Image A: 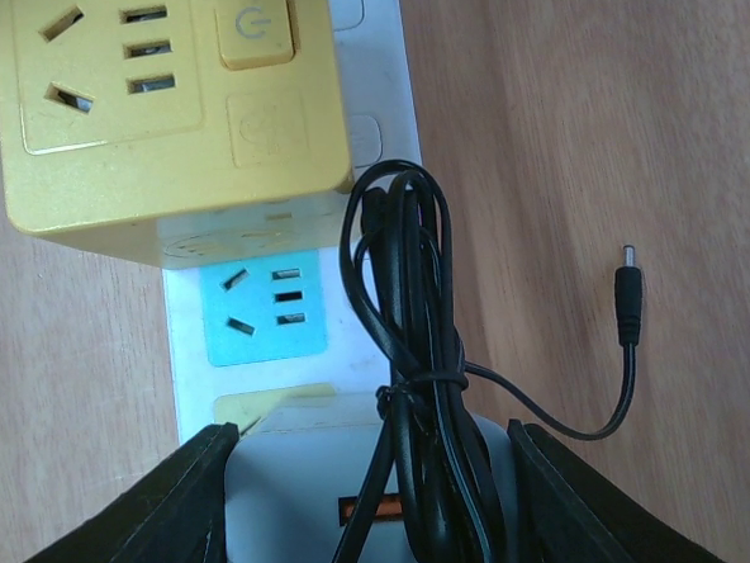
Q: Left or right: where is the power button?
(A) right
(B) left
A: B
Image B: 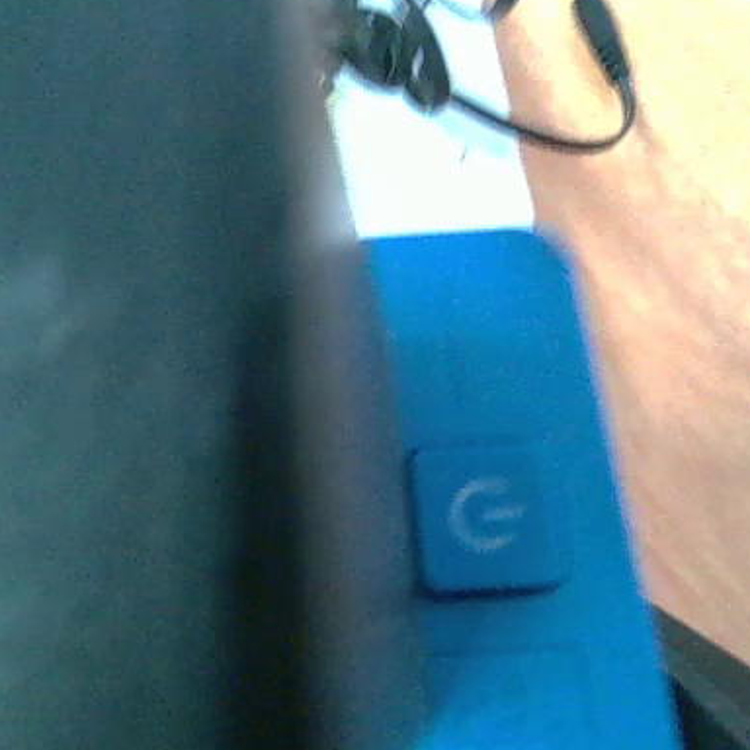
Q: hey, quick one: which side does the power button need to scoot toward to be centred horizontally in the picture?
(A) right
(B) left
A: B
